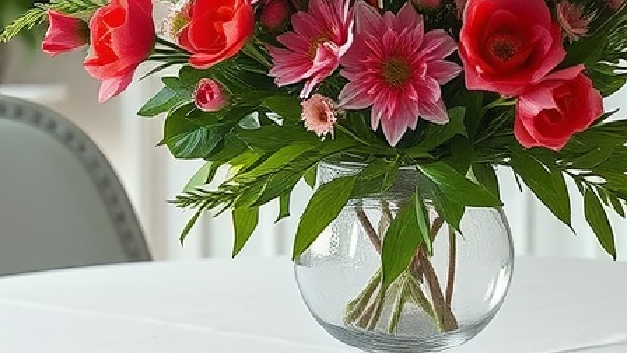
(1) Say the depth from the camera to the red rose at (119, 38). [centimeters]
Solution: 190 cm.
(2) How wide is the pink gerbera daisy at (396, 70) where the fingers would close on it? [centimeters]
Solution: 9 cm.
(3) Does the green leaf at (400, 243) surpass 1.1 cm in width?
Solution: Yes.
